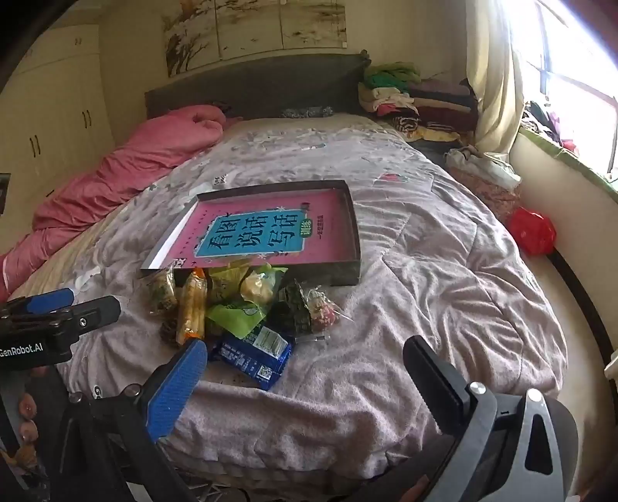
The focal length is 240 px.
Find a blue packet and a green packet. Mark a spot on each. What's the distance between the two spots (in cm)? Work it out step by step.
Blue packet: at (262, 354), depth: about 20.2 cm
Green packet: at (239, 314), depth: about 20.6 cm
Difference in the image plane: about 4.2 cm
Depth difference = 20.6 - 20.2 = 0.4 cm
Distance = sqrt(difference in the image plane^2 + depth difference^2) = sqrt(4.2^2 + 0.4^2) = 4.2 cm
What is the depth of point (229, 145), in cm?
87.4
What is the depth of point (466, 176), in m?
1.127
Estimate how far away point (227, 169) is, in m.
0.610
